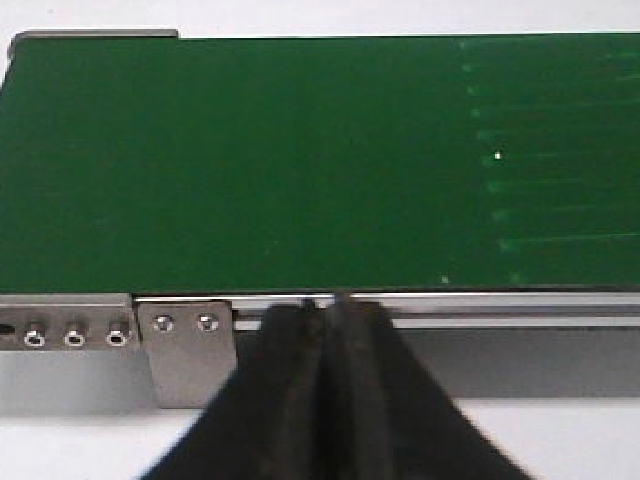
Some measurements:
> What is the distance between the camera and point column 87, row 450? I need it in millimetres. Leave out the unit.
359
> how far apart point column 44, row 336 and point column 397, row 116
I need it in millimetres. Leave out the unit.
167
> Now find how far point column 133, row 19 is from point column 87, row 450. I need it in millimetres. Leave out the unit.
282
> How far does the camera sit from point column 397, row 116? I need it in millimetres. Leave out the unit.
380
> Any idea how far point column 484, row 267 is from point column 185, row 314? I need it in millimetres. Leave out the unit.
109
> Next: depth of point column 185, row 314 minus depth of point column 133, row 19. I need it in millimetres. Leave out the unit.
-216
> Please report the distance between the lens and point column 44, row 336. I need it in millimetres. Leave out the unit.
324
